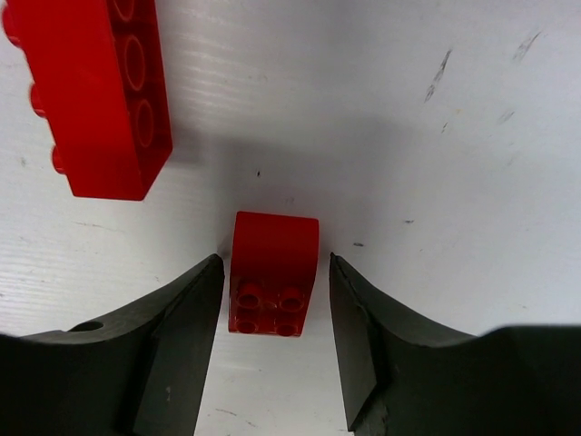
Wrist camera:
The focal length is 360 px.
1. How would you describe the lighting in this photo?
Rather dim, with soft shadows.
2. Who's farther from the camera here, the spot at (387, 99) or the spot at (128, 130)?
the spot at (387, 99)
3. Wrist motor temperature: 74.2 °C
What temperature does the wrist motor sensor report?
74.2 °C
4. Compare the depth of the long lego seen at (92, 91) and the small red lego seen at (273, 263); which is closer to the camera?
the long lego
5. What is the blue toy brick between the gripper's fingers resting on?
The brick is red, and it rests on a pale, scuffed surface.
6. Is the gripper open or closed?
It is open.
